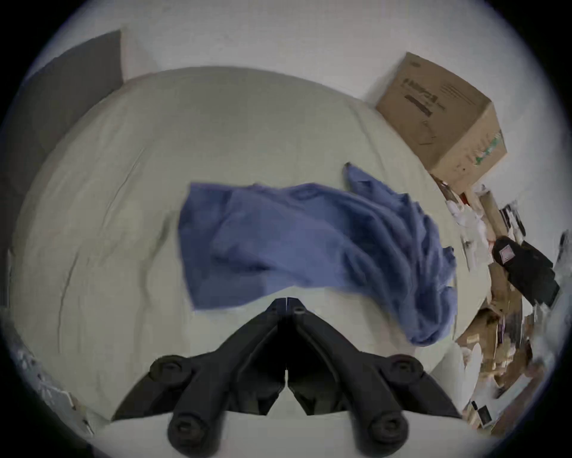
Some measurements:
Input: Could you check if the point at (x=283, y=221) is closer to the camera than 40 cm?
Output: yes
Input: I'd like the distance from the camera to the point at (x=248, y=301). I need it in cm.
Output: 14.8
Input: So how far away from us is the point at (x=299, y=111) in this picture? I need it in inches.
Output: 14.5
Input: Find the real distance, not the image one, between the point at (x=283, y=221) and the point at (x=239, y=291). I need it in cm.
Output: 8.3
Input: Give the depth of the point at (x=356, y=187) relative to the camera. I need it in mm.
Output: 268
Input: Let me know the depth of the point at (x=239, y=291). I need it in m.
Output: 0.150
